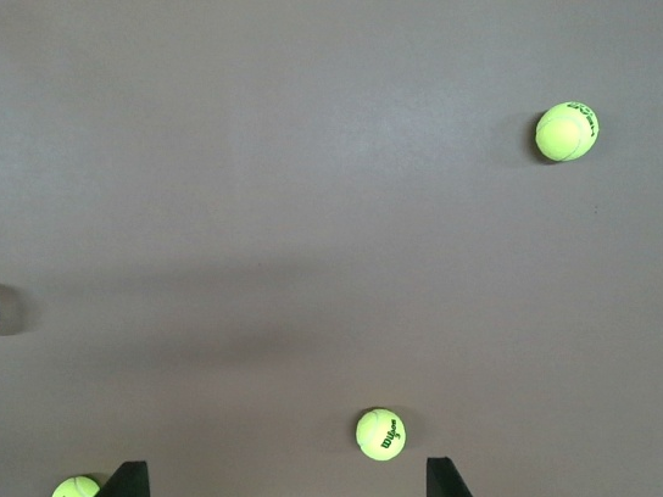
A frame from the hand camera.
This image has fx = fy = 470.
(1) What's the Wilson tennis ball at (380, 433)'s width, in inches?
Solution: My estimate is 2.6 in.
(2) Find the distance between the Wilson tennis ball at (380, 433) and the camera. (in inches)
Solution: I'd estimate 25.2 in.
